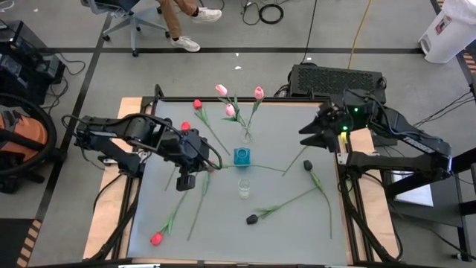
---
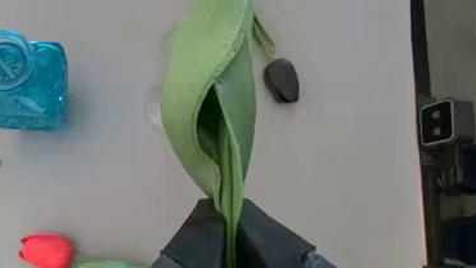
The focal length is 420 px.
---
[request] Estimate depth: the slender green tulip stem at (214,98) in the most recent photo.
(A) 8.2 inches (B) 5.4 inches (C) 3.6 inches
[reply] (C) 3.6 inches
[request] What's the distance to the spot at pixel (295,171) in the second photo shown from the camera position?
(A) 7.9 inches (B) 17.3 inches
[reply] (B) 17.3 inches
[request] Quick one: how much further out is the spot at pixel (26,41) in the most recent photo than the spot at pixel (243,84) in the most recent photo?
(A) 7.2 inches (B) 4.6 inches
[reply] (A) 7.2 inches
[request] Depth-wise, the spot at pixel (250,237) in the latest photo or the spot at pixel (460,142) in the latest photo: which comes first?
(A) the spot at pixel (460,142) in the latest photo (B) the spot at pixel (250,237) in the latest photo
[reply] (B) the spot at pixel (250,237) in the latest photo
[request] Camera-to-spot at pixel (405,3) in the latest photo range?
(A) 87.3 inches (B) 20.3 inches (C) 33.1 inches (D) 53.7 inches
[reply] (B) 20.3 inches
